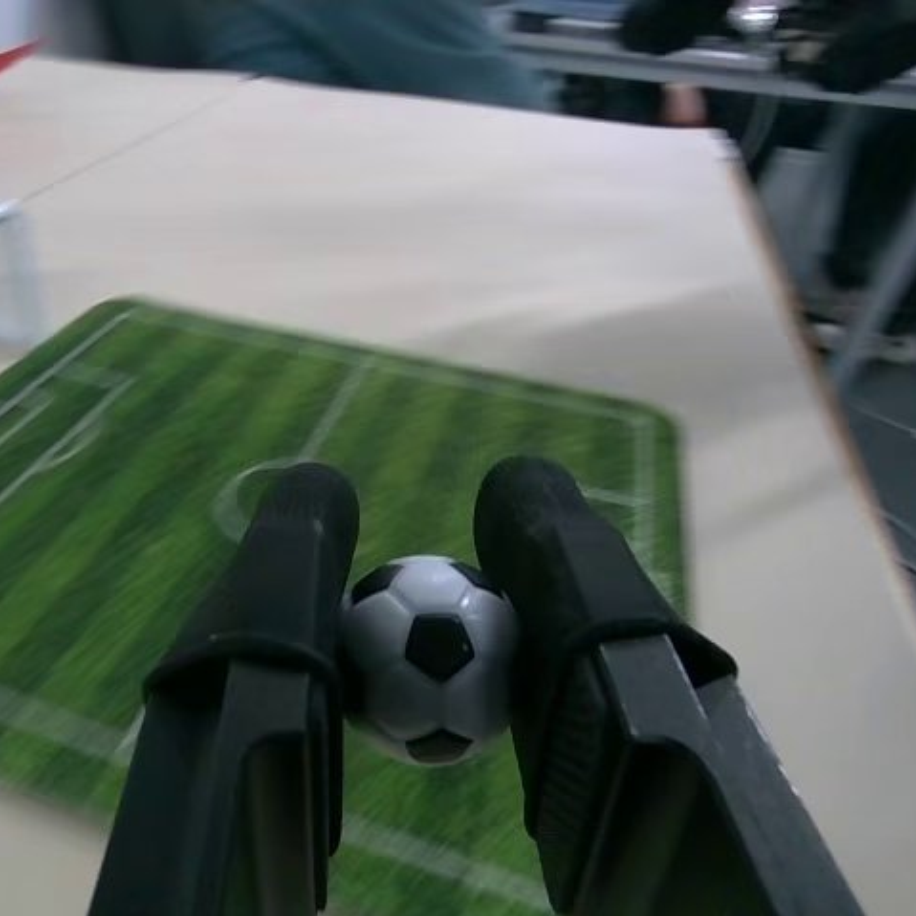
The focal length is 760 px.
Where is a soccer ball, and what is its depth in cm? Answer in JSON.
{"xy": [429, 626], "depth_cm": 7.6}
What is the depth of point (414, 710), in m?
0.075
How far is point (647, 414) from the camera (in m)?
0.270
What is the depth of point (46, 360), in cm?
28.8
